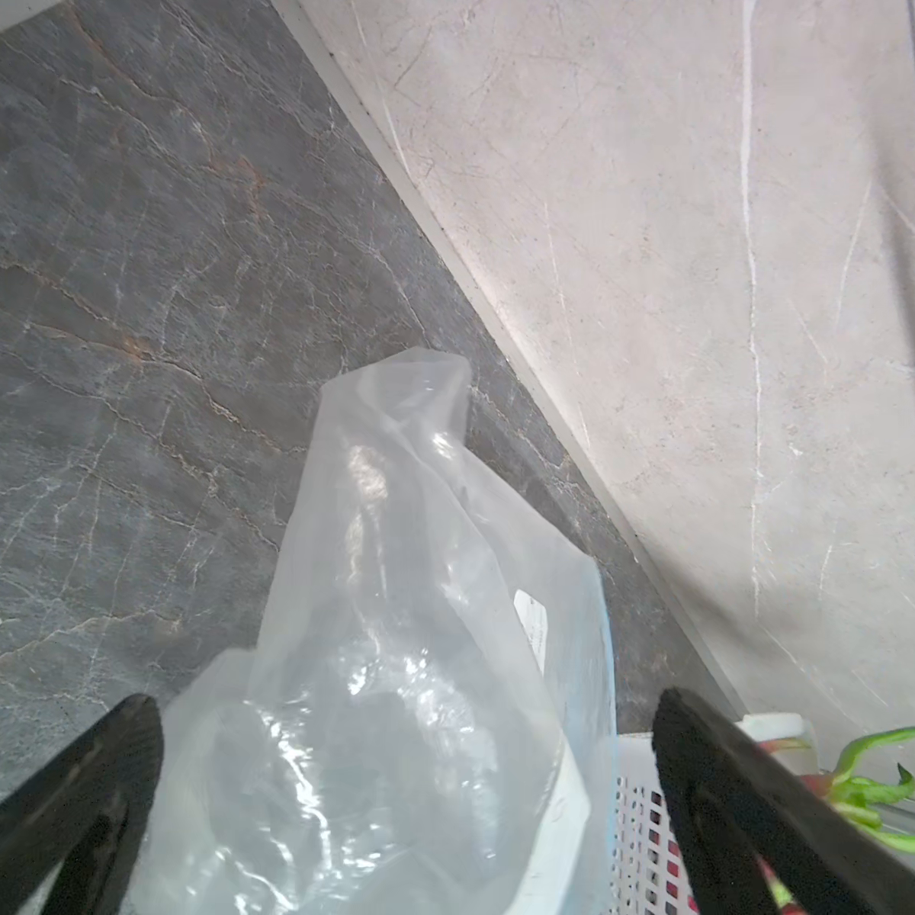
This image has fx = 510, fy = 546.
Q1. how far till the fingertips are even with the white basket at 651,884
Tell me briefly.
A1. That'd be 10.9 cm.

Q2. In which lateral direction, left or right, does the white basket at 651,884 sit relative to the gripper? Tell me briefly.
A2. Right for the white basket at 651,884.

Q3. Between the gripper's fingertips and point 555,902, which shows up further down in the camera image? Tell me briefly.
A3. Point 555,902 is further down in the camera image.

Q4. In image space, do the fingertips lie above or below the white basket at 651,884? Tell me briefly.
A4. In the picture, the fingertips are above the white basket at 651,884.

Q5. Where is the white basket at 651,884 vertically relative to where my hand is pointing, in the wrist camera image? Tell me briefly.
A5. Around 30.1 cm down, I think.

